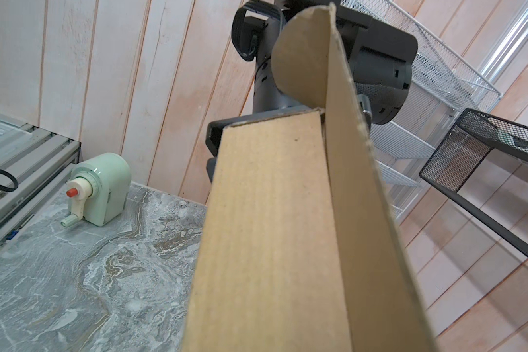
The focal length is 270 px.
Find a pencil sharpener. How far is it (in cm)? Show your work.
Location: (101, 191)
Opposite edges: (93, 224), (101, 154)
Span in the image = sqrt((101 - 93)^2 + (224 - 154)^2) = 70 px
Actual span: about 9.7 cm
Distance = focal length * actual span / span in the image = 270 * 9.7 / 70 = 37.4 cm
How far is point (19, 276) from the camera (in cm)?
30.0
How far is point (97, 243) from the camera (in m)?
0.379
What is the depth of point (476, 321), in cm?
51.3
